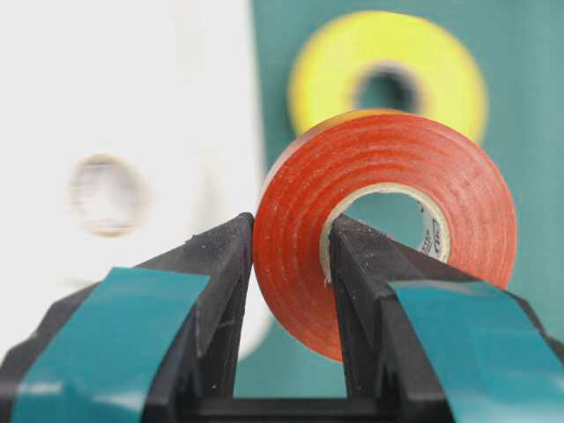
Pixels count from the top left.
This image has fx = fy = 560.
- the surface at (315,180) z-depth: 14.5 cm
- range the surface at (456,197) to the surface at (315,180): 3.6 cm
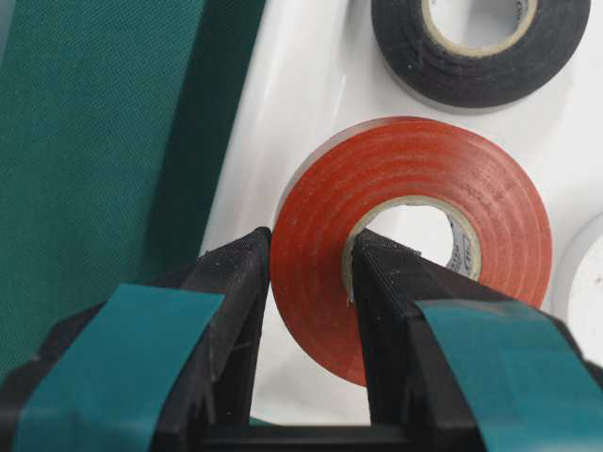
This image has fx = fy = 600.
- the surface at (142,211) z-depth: 22.5 cm
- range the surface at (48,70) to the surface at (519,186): 17.6 cm
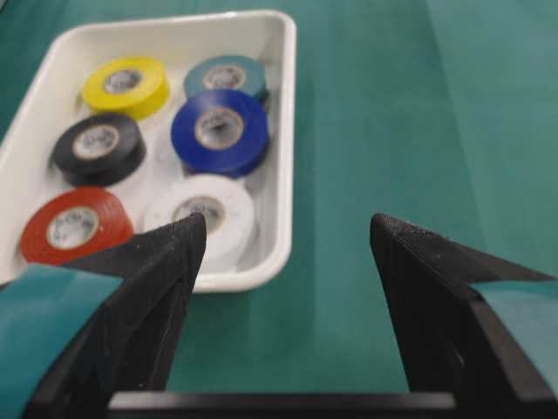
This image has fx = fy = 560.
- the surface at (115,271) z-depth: 9.9 cm
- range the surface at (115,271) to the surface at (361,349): 22.6 cm
